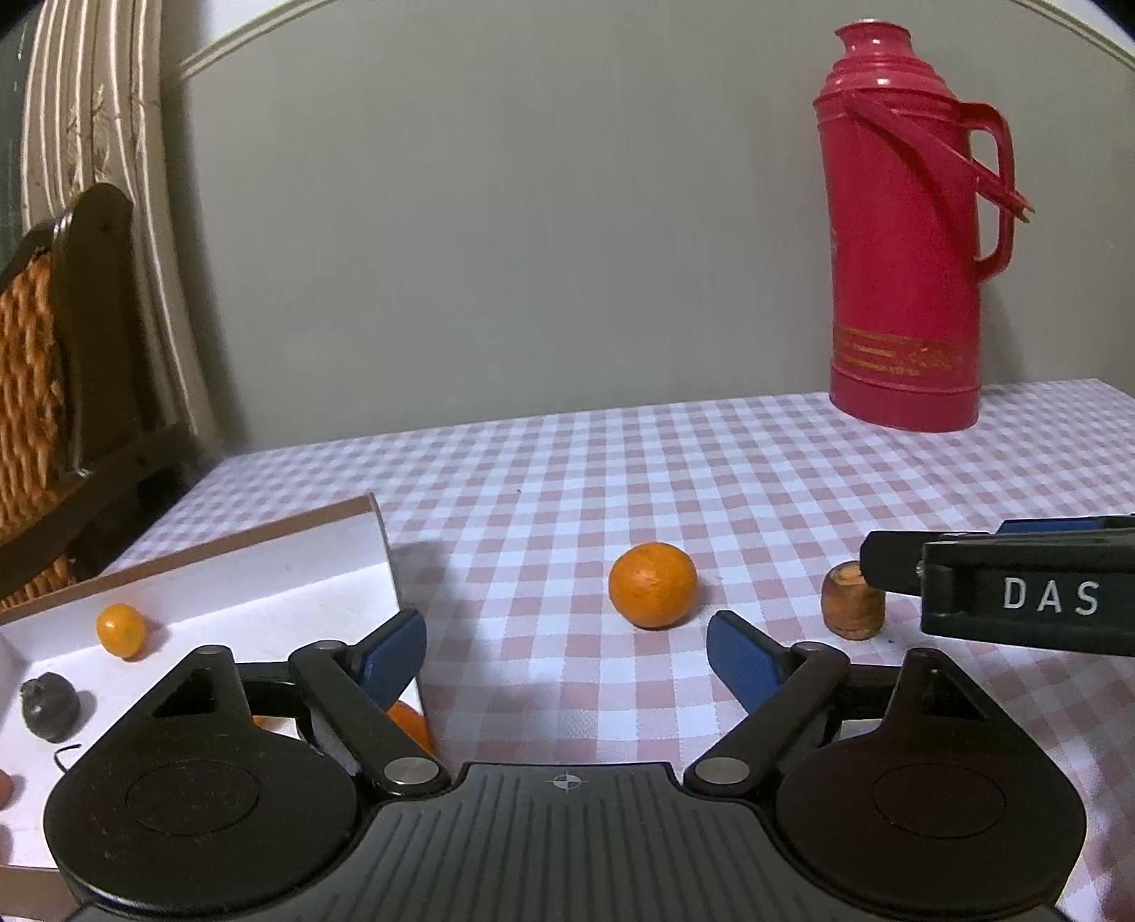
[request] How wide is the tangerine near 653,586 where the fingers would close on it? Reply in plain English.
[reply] Measured across, the tangerine near 653,586 comes to 1.6 inches.
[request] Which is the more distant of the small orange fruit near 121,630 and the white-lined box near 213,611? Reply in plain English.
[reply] Of the small orange fruit near 121,630 and the white-lined box near 213,611, the more remote from the camera is the white-lined box.
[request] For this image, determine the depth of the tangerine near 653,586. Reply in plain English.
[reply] The z-distance from the camera to the tangerine near 653,586 is 8.5 inches.
